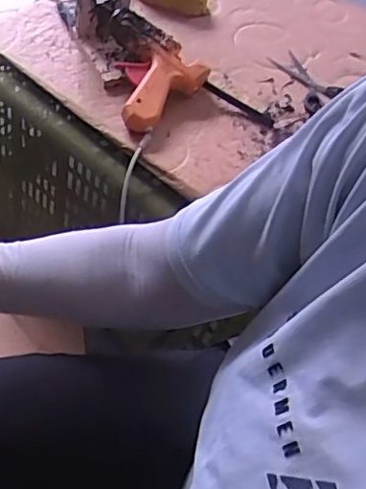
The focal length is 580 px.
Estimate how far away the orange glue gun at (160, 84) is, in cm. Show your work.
Endpoints: (178, 54), (138, 133)
Physical span ≈ 11.9 cm
Apparent span = √((178 − 138)² + (133 − 54)²) = 89 px
Depth = focal length × physical span ÷ apparent span = 580 × 11.9 ÷ 89 = 77.6 cm
